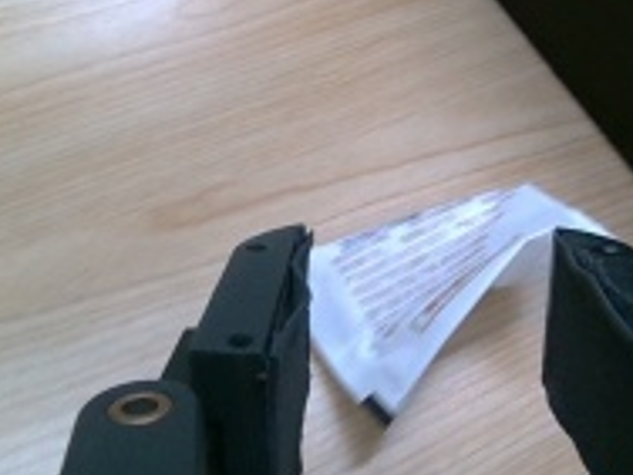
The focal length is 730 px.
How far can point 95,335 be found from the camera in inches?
5.76

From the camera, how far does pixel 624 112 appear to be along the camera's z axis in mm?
180

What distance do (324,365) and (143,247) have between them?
4.6 centimetres

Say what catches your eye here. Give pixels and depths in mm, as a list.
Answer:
- packet [419, 284]: 150 mm

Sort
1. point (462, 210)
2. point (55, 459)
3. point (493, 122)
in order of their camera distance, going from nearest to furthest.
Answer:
point (55, 459), point (462, 210), point (493, 122)

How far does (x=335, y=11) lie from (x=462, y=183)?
62 millimetres

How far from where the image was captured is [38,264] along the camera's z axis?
0.152 meters

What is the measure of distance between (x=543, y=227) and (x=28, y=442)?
11.0cm

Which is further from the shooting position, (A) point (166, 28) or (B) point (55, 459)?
(A) point (166, 28)

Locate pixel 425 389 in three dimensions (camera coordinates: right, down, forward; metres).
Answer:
(0.023, 0.032, 0.150)

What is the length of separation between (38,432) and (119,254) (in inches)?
1.53

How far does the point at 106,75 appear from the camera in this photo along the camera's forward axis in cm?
17.8

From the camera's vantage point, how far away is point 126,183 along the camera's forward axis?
0.538 feet

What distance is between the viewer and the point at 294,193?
0.169 meters

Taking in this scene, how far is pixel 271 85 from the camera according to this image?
184 millimetres

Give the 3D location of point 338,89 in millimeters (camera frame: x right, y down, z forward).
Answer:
(6, -38, 186)

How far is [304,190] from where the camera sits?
17.0 cm

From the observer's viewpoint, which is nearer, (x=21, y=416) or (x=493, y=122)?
(x=21, y=416)
